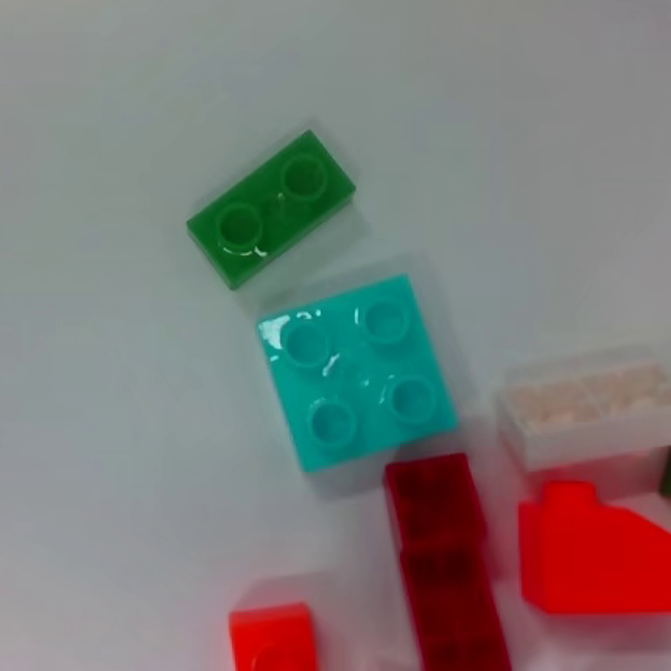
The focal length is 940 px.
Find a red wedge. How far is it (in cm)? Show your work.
Location: (606, 555)
Edge pixels: (608, 505), (608, 614)
Size in pixels = 614 - 505 = 109 px
Real size ≈ 2.0 cm
Distance = focal length × real size / size in pixels = 940 × 2.0 / 109 = 17.2 cm
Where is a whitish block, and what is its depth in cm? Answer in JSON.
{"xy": [593, 408], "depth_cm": 17.8}
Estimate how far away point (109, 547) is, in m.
0.188
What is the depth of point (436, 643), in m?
0.175
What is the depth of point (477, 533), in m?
0.177
